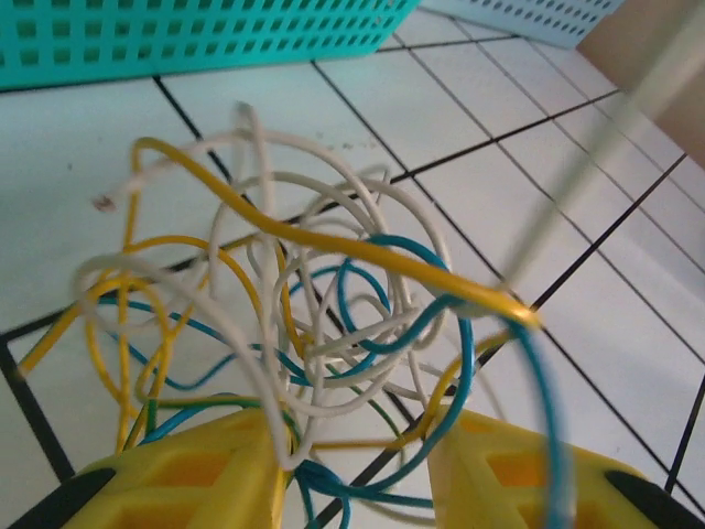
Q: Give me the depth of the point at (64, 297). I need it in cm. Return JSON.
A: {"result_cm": 14.1}
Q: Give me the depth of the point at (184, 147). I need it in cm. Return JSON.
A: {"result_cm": 19.3}
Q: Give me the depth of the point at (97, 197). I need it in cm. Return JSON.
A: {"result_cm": 16.4}
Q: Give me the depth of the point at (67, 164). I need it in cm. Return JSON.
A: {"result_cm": 16.6}
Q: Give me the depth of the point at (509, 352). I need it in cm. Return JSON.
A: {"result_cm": 20.8}
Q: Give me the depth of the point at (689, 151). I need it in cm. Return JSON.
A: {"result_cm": 51.6}
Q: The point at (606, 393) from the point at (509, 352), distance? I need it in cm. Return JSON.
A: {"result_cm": 6.0}
